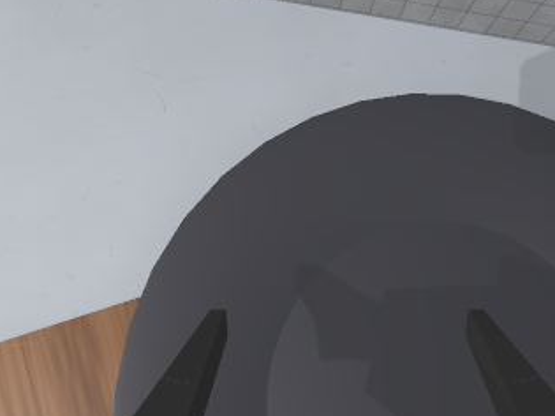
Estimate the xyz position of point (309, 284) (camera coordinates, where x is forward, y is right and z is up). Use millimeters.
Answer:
(223, 13, -31)

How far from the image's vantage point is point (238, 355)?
0.698 feet

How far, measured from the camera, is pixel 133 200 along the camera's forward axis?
0.236 metres

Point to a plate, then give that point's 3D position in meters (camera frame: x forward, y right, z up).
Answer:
(386, 358), at (0.218, 0.043, -0.060)

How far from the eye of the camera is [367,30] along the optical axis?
0.257 m

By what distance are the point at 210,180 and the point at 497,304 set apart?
13.0 cm

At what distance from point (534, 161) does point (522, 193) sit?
0.049 feet

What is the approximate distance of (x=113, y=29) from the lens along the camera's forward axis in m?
0.252

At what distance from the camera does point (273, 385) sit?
215 mm

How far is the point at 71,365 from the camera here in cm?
21.8

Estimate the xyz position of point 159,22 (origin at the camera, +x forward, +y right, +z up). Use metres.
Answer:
(0.254, -0.051, 0.082)

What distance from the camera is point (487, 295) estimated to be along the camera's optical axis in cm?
22.5

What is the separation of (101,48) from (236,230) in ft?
0.335

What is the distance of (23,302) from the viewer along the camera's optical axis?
0.739 feet
